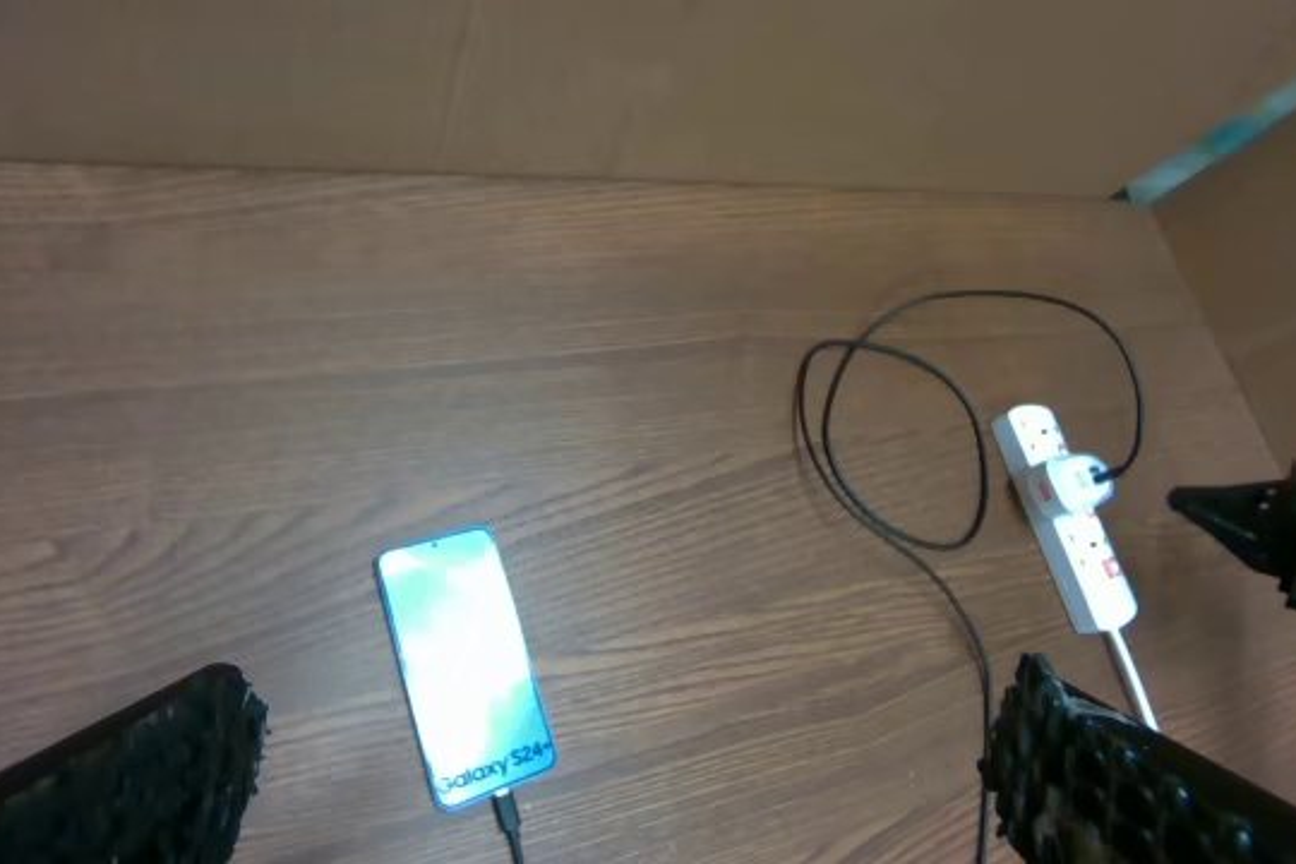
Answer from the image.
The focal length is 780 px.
With the camera turning rightward, would whatever is at the centre of the current view leave the shot later or earlier than the socket near 1030,440?
Earlier.
Pulled directly away from the camera, would the socket near 1030,440 lead the way ahead of the phone near 464,663?
Yes.
In the camera's image, would moving the phone near 464,663 straight to the left head it toward the socket near 1030,440?
No.
If a depth map placed the phone near 464,663 at the distance where the socket near 1030,440 really is, would the mapped distance for the phone near 464,663 be too high or too low?
Too high.
